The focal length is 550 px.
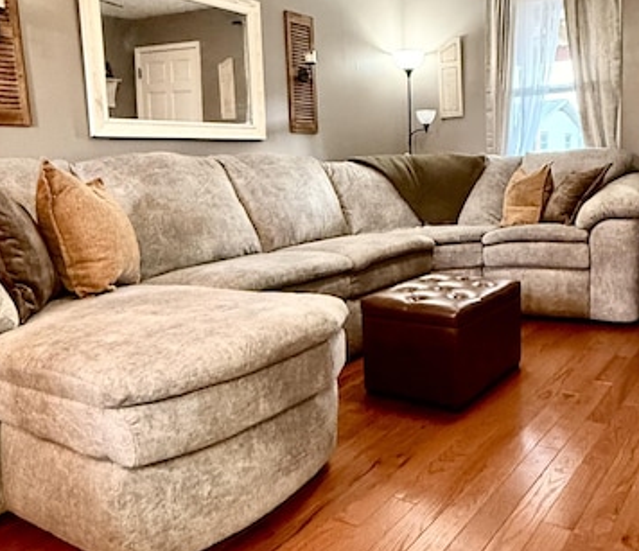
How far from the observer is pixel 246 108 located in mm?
3460

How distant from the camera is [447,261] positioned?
3.38 meters

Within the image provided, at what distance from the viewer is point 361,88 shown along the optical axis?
14.0 ft

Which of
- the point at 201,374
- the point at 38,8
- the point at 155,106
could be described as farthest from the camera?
the point at 155,106

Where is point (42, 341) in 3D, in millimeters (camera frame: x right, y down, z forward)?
(-660, 145, 1521)

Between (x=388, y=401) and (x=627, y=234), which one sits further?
(x=627, y=234)

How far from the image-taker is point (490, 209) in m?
3.78

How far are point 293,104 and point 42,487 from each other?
2768mm

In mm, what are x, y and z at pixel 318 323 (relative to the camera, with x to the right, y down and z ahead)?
(10, 125, 1593)

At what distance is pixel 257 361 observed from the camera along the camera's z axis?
4.74ft

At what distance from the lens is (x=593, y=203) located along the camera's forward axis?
2.90 m

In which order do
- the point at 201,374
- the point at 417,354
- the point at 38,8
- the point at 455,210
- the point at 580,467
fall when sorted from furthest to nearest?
the point at 455,210 → the point at 38,8 → the point at 417,354 → the point at 580,467 → the point at 201,374

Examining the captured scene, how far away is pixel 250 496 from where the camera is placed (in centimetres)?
152

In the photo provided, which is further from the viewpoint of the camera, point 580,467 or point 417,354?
point 417,354

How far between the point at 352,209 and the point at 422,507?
228 centimetres

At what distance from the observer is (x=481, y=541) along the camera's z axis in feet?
4.64

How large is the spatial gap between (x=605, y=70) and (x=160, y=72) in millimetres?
2972

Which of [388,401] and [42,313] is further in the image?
[388,401]

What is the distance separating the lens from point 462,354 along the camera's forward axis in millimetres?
2024

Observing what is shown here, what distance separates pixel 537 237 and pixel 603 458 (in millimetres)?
1649

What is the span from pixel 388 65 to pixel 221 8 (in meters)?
1.76

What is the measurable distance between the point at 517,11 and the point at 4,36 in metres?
3.32

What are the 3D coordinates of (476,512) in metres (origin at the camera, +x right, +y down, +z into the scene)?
(0.43, 0.62, 1.53)
